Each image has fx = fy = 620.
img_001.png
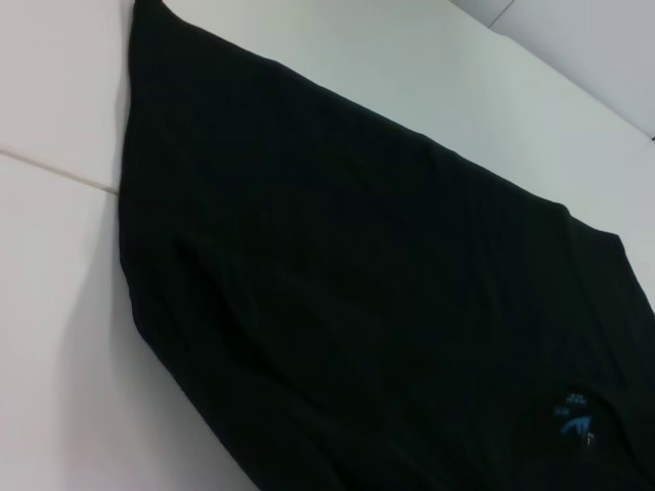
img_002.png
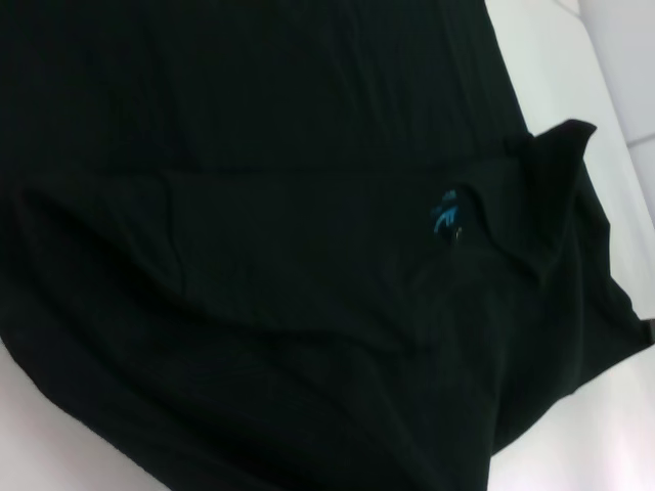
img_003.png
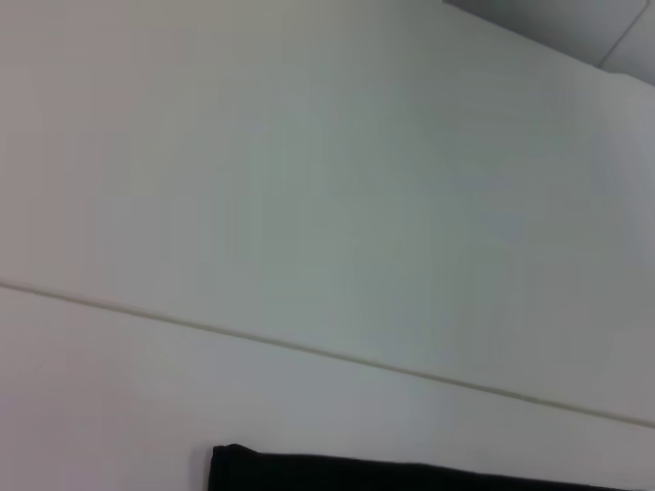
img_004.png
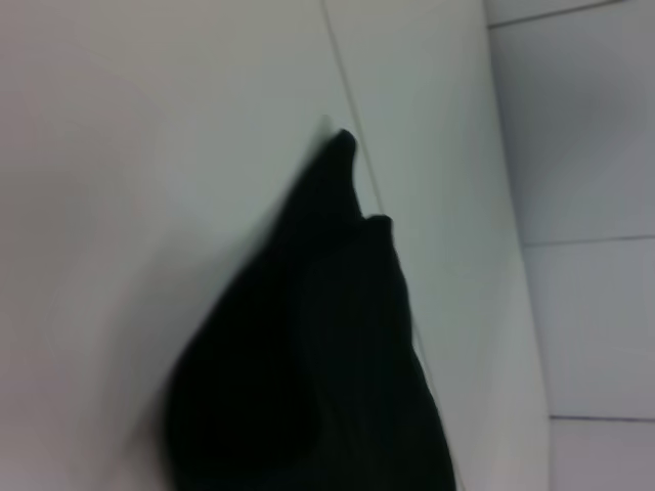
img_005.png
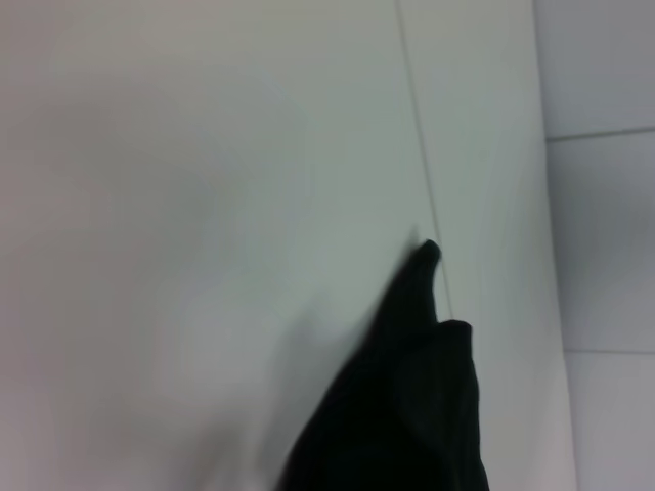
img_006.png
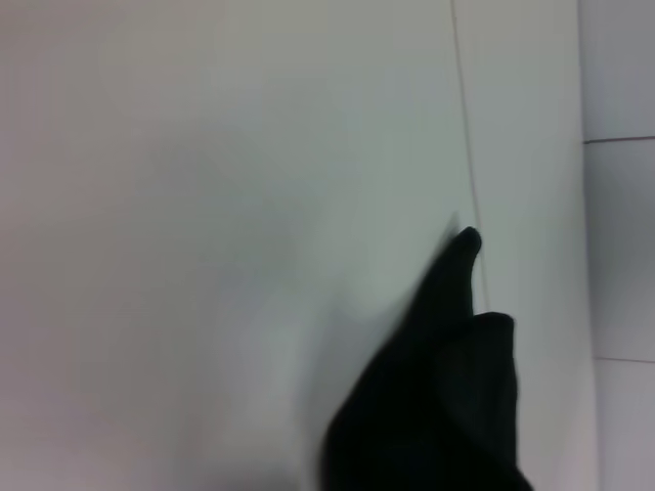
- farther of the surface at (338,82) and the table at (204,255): the surface at (338,82)
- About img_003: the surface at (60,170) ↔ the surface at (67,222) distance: 4 cm
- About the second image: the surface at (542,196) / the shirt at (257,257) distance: 33 cm
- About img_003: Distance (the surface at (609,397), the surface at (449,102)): 31 cm
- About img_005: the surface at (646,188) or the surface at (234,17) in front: the surface at (234,17)
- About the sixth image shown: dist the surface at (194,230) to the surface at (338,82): 9 cm
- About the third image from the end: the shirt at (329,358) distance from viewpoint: 25 cm
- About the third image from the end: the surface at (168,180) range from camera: 20 cm
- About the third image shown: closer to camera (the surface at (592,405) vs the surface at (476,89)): the surface at (592,405)
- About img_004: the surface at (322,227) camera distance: 29 cm
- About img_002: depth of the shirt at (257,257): 27 cm
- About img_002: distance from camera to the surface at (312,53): 36 cm
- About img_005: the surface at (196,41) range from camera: 18 cm
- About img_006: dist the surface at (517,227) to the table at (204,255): 38 cm
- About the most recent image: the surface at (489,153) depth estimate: 40 cm
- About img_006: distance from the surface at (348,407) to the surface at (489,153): 24 cm
